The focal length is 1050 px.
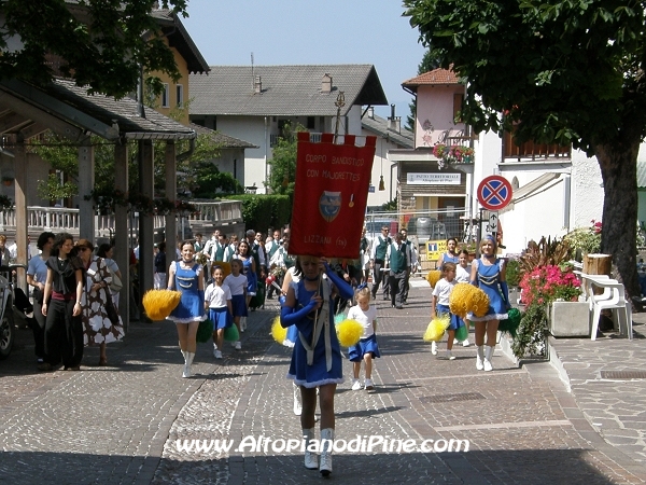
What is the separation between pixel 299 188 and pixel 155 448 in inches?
117

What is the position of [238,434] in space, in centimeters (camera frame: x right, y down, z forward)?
(-81, 184, 1009)

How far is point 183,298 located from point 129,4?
538 centimetres

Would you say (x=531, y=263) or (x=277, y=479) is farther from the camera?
(x=531, y=263)

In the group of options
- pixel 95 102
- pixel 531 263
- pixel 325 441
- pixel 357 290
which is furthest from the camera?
pixel 95 102

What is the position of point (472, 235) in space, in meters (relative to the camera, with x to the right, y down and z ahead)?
(5.32, -0.25, 37.53)

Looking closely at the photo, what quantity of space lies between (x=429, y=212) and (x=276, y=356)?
85.0ft

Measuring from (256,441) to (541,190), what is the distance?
24.3 metres

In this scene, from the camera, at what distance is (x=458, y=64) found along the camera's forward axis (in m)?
17.3

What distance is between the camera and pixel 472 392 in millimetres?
12234

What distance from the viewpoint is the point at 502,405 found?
1115cm

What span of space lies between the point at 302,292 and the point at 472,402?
3.93 meters

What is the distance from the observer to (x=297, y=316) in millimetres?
8164

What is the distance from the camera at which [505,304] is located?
540 inches

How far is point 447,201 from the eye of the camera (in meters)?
59.1

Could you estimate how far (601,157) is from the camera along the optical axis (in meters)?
18.4

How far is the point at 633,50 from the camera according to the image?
632 inches

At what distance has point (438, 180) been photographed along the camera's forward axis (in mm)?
56844

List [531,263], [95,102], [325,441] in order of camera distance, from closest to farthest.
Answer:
[325,441], [531,263], [95,102]

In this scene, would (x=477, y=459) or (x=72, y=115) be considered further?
(x=72, y=115)

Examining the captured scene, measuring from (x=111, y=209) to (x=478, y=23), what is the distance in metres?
7.08

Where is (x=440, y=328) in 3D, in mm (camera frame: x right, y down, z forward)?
(1673, 1215, 14922)

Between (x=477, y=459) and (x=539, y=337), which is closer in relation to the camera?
(x=477, y=459)
